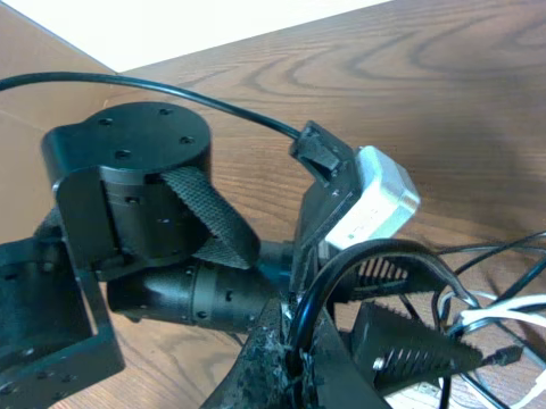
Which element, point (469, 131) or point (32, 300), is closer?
point (32, 300)

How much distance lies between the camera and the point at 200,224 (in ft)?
0.584

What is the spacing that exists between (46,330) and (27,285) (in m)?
0.027

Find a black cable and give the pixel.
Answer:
(316, 290)

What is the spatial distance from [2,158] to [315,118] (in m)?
0.712

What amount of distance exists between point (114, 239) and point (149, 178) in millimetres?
39

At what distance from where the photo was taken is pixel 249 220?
56.4cm

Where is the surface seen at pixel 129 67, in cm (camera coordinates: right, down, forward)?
(-36.8, -35.1, 95.0)

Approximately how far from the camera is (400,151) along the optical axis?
452 mm

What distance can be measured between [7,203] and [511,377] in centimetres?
97.2

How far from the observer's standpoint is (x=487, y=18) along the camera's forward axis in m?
0.435

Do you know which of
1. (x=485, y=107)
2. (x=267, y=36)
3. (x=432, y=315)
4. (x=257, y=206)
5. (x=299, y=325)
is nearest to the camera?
(x=299, y=325)

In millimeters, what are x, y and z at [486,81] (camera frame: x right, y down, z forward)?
(246, -142, 414)

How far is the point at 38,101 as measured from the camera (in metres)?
0.865

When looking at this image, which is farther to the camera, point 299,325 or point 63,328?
point 63,328

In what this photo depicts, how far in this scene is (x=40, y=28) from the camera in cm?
84.8

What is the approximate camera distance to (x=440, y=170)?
417 millimetres

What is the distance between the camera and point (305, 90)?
575mm
